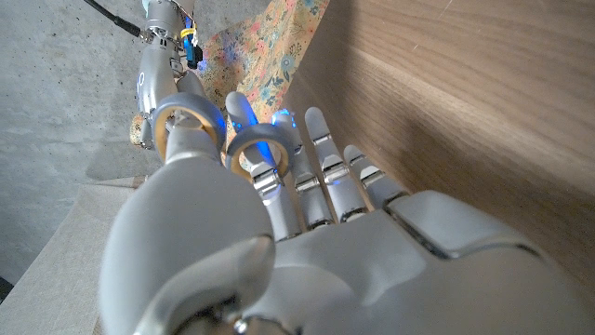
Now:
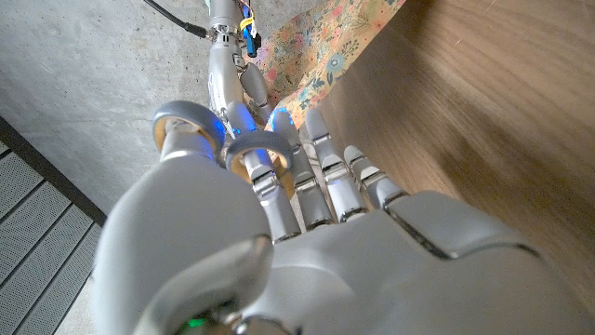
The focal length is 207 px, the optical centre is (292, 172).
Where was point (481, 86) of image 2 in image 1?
[443, 85]
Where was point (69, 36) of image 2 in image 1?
out of view
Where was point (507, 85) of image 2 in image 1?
[470, 81]
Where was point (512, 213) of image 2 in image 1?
[493, 207]
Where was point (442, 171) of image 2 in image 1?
[411, 174]
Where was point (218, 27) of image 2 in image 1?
[155, 29]
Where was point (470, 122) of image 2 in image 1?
[437, 121]
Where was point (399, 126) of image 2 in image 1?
[361, 135]
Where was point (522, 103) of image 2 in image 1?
[488, 96]
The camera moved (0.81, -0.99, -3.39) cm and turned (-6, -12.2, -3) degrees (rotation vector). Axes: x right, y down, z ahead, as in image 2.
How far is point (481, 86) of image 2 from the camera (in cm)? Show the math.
In image 1: (443, 85)
Lens distortion: small, but non-square pixels can throw off triangulation
Depth ≈ 16.3 cm
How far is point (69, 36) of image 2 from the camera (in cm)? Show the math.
In image 1: out of view, so can't triangulate
Depth ≈ 78.6 cm
